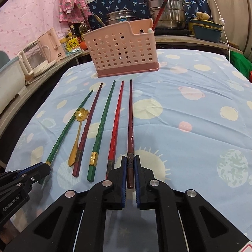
1. How far are the pink kettle seen at (x=50, y=44) and the point at (x=100, y=175) from each other? A rough figure will do.
0.82 metres
2. How far is the point at (x=73, y=105) to the point at (x=60, y=64)? A rough figure will do.
0.41 metres
3. Give me the range from the camera to the pink kettle seen at (x=50, y=44). A rough figure will do.
0.51 metres
4. Distance of the point at (x=108, y=180) from the lens? A rough figure will do.
0.07 metres
5. Of the two, the point at (x=100, y=175) and the point at (x=167, y=94), which one is farther back?
the point at (x=167, y=94)
6. Tell me how far into the scene the point at (x=42, y=164) sits, measured from the camera. A rough figure will do.
0.14 metres
